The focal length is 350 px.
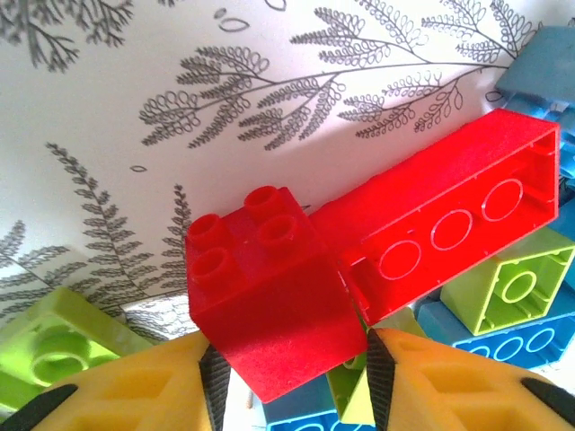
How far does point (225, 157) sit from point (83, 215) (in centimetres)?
3.8

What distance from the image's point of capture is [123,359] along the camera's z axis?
0.237 ft

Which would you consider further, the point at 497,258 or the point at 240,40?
the point at 497,258

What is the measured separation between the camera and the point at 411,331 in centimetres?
11.8

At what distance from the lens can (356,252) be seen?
8.6cm

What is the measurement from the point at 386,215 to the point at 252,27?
0.176ft

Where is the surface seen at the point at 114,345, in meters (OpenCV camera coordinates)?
(-0.048, 0.035, 0.095)

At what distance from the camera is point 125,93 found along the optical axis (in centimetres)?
7.6

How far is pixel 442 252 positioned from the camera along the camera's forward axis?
99 mm

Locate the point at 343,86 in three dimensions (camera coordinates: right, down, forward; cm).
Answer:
(1.4, -3.3, 8.9)

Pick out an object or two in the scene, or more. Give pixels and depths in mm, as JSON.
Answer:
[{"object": "long red brick", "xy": [449, 224], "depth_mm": 94}, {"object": "small red brick", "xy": [269, 305], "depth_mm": 77}]

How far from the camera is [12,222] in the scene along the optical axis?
0.081m

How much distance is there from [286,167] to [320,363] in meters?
0.052

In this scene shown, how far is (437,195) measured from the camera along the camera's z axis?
8.5 cm

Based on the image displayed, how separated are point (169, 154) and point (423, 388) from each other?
0.073 meters

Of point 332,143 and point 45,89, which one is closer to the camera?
point 45,89

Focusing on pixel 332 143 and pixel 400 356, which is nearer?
pixel 400 356

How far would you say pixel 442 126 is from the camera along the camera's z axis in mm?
103
